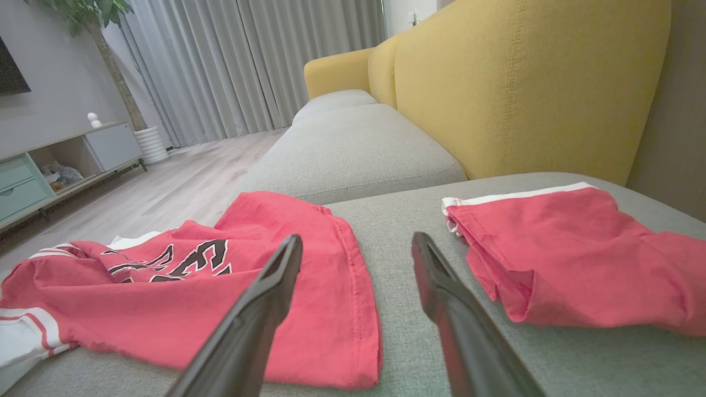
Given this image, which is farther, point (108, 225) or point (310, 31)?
point (310, 31)

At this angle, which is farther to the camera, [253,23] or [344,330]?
[253,23]

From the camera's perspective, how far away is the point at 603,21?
0.40 meters

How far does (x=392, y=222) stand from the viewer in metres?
0.33

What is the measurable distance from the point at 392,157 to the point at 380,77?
1286 mm

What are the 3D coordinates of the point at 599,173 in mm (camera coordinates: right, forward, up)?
(488, 522, 92)

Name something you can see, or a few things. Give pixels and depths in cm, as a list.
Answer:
- garment (309, 308): 21.1 cm
- yellow backrest (523, 82): 45.2 cm

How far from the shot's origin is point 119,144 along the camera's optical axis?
2288mm

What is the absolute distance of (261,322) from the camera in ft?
0.23

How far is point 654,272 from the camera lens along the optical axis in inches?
6.15

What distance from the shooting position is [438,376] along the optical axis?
16.7 cm

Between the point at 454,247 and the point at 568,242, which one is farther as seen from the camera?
the point at 454,247

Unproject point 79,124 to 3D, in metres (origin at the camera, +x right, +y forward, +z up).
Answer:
(-2.410, 2.291, 0.843)

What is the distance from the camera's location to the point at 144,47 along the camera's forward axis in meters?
2.97

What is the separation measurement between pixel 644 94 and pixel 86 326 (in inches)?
33.39

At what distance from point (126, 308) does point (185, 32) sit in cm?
384.1

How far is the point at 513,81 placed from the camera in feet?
1.51

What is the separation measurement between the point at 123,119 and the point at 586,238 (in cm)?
379.1
